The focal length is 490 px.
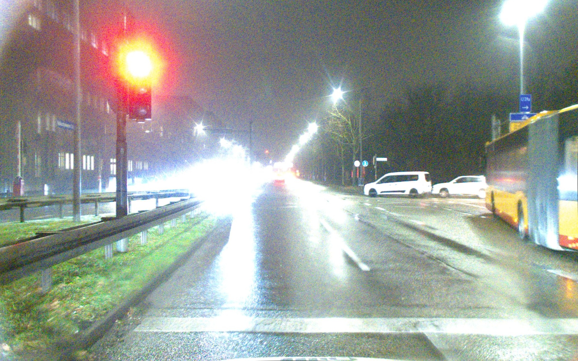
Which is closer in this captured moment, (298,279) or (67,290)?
(67,290)

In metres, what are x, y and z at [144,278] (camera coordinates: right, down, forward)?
(-1.99, 1.28, 6.48)

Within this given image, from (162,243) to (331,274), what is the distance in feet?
12.0

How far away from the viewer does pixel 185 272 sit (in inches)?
308

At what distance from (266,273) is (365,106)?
49.7m

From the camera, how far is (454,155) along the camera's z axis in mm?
59269

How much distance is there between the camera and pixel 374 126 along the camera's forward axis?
52.8 meters

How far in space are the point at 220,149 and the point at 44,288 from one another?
36364mm

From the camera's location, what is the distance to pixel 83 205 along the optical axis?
13.1 meters

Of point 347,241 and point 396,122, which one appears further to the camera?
point 396,122

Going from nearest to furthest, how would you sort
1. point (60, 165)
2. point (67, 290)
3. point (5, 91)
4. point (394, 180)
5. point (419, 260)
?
1. point (67, 290)
2. point (419, 260)
3. point (394, 180)
4. point (5, 91)
5. point (60, 165)

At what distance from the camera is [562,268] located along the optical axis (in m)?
8.47

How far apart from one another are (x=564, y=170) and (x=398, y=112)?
67.1 meters

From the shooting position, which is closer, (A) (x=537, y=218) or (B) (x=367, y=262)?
(B) (x=367, y=262)

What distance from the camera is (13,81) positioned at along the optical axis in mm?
43732

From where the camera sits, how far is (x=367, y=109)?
59.3 meters

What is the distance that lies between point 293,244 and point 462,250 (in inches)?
145

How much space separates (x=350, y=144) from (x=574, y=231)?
145ft

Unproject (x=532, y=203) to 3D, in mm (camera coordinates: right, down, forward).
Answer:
(5497, 568, 11207)

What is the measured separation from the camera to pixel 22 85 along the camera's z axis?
148 feet

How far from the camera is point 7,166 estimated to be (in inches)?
1438

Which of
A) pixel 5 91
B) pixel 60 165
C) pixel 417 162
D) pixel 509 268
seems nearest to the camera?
pixel 509 268

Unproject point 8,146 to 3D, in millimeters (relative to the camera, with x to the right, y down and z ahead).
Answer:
(-25021, -2590, 42617)
